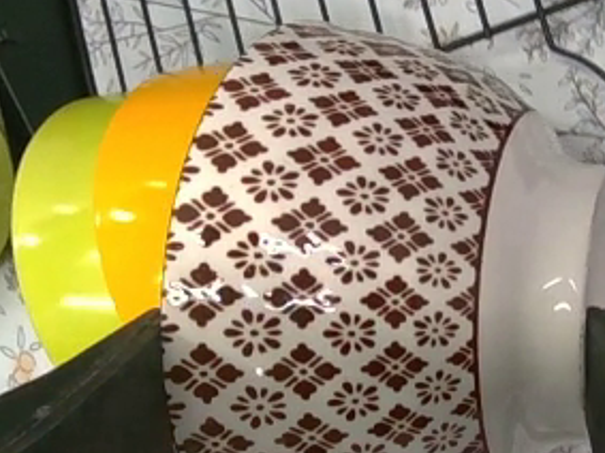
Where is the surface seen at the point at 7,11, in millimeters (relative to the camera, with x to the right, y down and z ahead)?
(-100, -74, 298)

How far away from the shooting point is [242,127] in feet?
0.47

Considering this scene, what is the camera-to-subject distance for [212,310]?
5.27 inches

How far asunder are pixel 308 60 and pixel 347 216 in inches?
1.36

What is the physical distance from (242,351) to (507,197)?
50 mm

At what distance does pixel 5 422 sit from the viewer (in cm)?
9.7

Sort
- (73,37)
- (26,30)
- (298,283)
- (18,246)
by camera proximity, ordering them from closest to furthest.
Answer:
(298,283) → (18,246) → (26,30) → (73,37)

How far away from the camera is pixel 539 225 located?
0.457ft

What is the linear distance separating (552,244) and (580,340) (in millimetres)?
17

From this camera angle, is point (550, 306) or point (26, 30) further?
point (26, 30)

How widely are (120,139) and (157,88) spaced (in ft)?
0.07

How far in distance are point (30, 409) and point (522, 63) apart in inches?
8.86

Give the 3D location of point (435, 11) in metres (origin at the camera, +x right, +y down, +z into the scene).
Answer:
(0.047, -0.077, 0.296)

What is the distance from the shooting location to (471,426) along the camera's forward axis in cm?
13.6

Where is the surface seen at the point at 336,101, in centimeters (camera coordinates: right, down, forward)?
(0.6, -2.1, 14.4)

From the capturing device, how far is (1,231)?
36.6 cm

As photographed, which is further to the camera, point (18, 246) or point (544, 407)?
point (18, 246)

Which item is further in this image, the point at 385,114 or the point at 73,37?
the point at 73,37

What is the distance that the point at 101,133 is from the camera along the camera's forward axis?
239 millimetres

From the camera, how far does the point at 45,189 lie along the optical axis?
233mm

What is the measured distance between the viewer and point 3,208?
362 millimetres

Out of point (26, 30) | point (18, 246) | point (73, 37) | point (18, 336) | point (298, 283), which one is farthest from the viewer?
point (18, 336)
